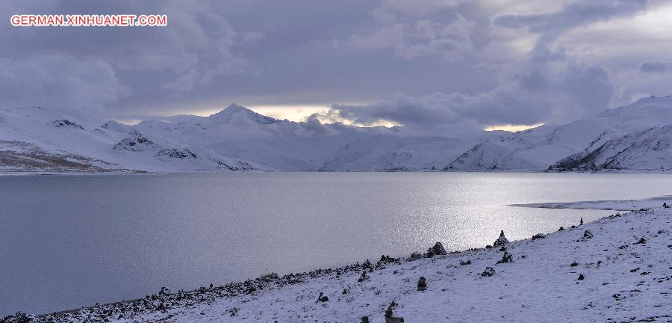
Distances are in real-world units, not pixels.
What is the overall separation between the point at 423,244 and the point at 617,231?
32.2 m

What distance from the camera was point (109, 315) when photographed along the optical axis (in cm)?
3278

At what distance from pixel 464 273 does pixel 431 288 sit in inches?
156

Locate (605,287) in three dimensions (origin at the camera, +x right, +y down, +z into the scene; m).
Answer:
(12.19, 5.70, 23.52)

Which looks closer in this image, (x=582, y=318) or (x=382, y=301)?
(x=582, y=318)

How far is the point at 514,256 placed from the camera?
109 ft

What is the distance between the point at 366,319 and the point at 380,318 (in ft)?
2.83

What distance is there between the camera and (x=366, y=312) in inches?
992

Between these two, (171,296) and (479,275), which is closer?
(479,275)

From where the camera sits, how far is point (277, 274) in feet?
158

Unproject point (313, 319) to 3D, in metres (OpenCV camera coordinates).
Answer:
(-1.09, 7.82, 25.72)

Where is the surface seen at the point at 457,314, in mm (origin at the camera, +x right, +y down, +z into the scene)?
(5297, 6667, 22672)

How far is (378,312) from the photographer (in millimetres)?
24656

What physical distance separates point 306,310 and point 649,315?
15862mm

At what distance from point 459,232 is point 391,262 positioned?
117 ft

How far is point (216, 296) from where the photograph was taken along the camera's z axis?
119 feet

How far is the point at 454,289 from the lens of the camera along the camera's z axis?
2700 centimetres

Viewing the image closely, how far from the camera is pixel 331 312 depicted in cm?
2628

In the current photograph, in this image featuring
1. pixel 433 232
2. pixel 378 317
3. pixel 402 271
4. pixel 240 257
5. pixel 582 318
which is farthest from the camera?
pixel 433 232

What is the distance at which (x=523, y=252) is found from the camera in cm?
3406

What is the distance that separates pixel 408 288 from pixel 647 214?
23.8m

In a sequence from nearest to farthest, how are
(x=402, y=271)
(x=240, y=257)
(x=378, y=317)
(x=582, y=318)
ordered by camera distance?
1. (x=582, y=318)
2. (x=378, y=317)
3. (x=402, y=271)
4. (x=240, y=257)

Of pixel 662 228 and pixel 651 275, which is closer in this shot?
pixel 651 275
